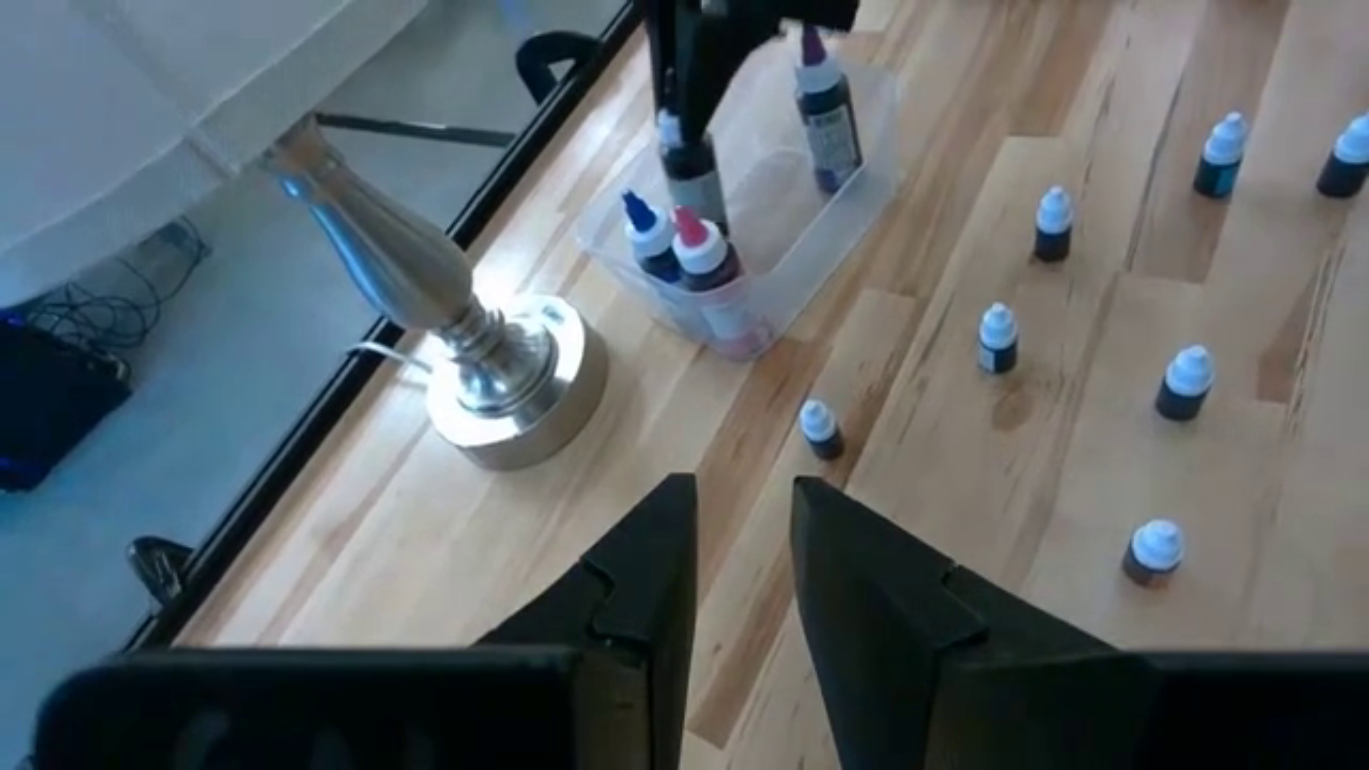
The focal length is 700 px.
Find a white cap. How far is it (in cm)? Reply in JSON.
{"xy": [1158, 542], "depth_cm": 28.4}
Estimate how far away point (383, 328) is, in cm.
58.4
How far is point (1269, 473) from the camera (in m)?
0.318
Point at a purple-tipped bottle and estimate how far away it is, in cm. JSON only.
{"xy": [824, 86], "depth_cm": 42.8}
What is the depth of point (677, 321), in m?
0.462
